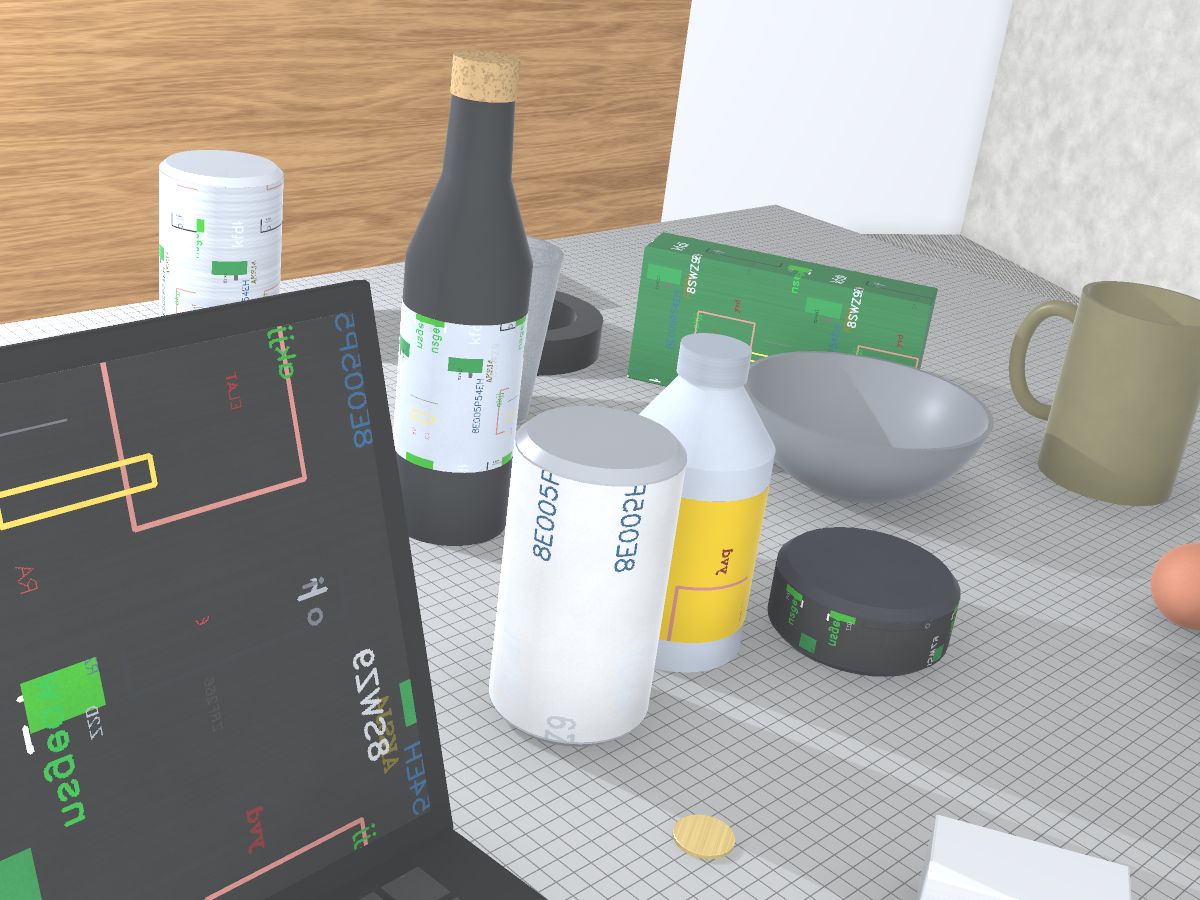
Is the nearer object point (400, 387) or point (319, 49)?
point (400, 387)

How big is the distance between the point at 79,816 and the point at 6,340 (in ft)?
1.817

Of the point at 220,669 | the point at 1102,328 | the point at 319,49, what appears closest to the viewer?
the point at 220,669

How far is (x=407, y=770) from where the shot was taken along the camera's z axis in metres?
0.497

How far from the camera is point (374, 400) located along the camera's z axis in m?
0.480

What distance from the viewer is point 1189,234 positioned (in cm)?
391.7

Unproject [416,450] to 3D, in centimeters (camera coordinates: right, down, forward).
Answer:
(-8.8, 0.0, 70.6)

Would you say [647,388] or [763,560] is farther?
[647,388]

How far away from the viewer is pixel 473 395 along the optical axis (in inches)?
27.21

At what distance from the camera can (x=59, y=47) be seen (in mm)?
1034

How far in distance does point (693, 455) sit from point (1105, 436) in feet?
1.172

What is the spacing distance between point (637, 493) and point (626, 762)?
115 mm

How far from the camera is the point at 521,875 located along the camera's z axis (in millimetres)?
512

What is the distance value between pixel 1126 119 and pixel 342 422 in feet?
13.319

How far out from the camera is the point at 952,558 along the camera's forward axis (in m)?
0.776

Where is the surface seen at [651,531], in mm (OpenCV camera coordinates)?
(19, 30, 549)

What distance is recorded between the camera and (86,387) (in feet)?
1.331

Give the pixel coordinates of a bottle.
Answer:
(465,319)

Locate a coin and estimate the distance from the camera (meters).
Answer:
(704, 836), 0.539 meters
